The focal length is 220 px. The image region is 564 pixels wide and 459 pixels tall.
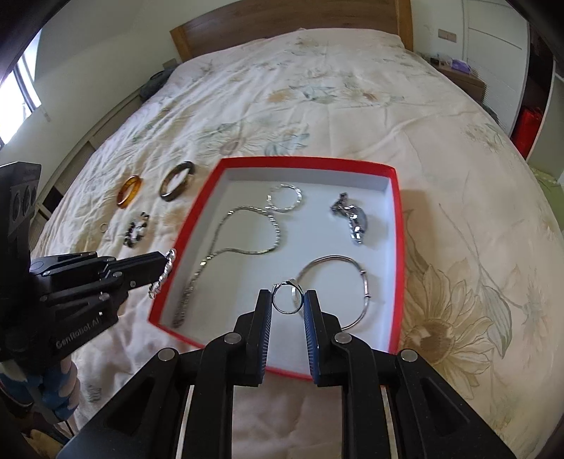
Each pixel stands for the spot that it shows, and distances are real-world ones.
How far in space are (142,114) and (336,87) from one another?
36.70 inches

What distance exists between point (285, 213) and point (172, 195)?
184 millimetres

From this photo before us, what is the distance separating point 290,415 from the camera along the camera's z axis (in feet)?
0.45

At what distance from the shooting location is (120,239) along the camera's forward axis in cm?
29.6

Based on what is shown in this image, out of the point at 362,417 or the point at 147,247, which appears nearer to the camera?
the point at 362,417

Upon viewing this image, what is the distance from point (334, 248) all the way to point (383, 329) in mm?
91

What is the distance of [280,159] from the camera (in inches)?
9.21

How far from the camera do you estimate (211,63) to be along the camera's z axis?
0.96 meters

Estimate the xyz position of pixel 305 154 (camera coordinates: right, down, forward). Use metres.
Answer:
(0.026, -0.118, 0.282)

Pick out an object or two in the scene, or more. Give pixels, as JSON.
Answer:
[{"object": "thin silver bangle", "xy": [338, 286]}, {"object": "small silver ring", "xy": [287, 299]}, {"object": "wooden headboard", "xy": [282, 25]}]

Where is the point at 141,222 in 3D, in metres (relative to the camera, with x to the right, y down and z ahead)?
(-0.239, -0.030, 0.300)

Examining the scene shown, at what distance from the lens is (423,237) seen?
0.19 metres

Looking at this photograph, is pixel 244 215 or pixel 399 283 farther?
pixel 244 215

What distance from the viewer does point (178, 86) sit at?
0.90m

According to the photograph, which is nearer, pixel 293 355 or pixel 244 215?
pixel 293 355

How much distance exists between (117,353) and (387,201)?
37.8cm

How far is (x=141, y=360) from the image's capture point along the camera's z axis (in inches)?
7.01

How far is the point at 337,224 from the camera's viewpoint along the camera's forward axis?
22.0 centimetres
